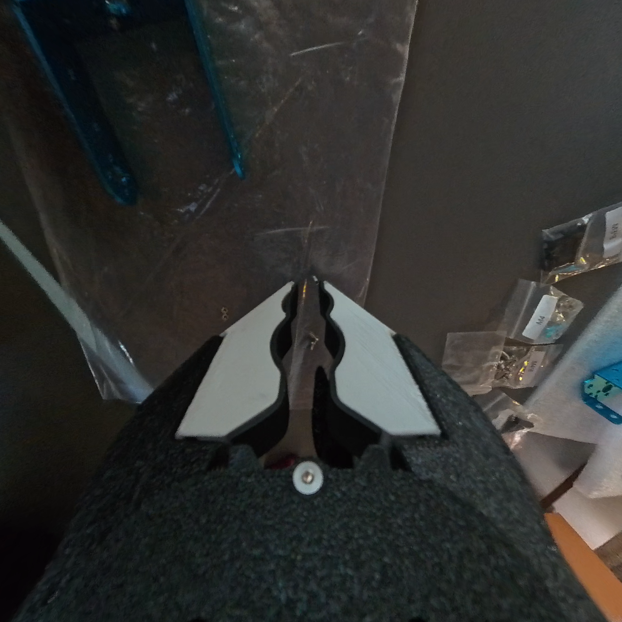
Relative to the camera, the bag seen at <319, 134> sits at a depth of 5.1 inches.
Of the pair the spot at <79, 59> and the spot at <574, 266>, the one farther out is the spot at <574, 266>.
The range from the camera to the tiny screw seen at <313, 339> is 7.0 inches.
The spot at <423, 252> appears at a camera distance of 6.3 inches.
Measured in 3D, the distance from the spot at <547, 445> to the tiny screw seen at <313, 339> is 10.3 inches.
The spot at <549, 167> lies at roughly 5.8 inches from the camera.
